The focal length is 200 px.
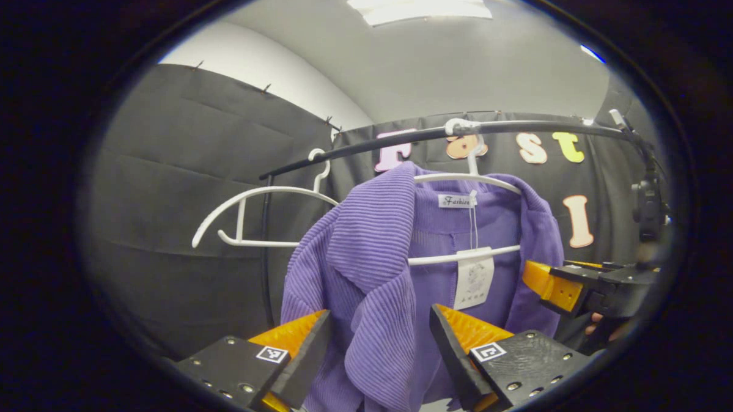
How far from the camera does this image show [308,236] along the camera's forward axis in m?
0.17

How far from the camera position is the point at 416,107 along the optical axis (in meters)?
2.31

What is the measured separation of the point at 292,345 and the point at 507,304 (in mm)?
280

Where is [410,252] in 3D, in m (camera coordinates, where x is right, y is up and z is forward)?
(0.047, -0.056, 0.201)

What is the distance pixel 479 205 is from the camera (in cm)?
22.3

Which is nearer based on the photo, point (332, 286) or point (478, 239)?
point (332, 286)

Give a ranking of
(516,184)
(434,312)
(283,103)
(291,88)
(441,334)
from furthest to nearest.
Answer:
(291,88)
(283,103)
(516,184)
(434,312)
(441,334)

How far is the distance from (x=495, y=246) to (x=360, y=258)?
0.19m

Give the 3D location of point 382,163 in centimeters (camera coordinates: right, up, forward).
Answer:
(9.6, 29.6, 116.9)

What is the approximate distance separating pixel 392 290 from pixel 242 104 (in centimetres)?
130.2

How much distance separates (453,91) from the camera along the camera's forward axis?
5.880 feet

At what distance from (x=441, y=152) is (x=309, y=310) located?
1107 mm

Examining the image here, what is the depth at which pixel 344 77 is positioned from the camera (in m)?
1.92

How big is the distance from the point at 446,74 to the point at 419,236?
231.7 cm

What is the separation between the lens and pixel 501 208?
224 mm

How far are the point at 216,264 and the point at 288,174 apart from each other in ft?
2.33

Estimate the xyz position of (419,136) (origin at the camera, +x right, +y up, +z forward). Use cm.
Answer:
(7.6, 11.7, 26.3)

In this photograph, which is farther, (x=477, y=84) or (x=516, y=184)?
(x=477, y=84)

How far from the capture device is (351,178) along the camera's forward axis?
4.092ft

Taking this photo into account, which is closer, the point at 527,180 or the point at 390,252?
the point at 390,252

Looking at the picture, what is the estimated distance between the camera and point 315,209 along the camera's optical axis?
3.969ft

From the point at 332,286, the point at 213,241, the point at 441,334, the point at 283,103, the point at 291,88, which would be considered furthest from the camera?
the point at 291,88

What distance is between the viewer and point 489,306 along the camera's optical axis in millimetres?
201
